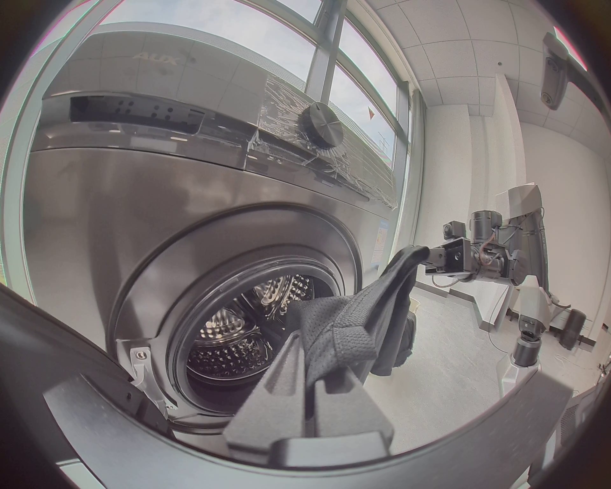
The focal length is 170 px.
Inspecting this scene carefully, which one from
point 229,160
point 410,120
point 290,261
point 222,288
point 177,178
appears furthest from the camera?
point 410,120

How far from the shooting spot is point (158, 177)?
0.095 metres

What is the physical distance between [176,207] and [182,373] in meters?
0.191

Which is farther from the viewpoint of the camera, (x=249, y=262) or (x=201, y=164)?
(x=249, y=262)

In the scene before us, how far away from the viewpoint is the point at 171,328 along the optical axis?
128 millimetres

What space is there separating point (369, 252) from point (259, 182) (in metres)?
0.285

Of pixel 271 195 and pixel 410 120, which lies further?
pixel 410 120

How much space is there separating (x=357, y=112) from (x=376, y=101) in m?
0.413

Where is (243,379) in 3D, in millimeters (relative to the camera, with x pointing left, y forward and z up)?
(136, 294, -302)

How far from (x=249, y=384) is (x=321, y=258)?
12.85 inches

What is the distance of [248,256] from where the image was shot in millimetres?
174

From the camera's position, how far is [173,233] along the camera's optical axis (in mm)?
114

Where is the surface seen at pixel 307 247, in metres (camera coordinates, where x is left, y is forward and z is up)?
(-0.004, 0.231, -0.004)

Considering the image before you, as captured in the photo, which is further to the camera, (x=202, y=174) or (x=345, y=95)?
(x=345, y=95)

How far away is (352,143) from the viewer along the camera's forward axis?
23.2 centimetres

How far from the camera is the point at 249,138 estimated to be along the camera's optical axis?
0.127 m

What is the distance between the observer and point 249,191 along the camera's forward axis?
148 mm

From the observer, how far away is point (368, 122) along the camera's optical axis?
133.4 cm

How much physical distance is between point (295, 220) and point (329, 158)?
3.53 inches

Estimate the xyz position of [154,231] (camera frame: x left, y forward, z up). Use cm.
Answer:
(11.9, 10.3, 1.1)

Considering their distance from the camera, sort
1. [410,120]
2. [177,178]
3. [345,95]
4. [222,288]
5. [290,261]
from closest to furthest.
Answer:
[177,178] → [222,288] → [290,261] → [345,95] → [410,120]

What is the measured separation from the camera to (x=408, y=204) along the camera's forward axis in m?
1.860

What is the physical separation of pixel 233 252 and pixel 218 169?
0.267ft
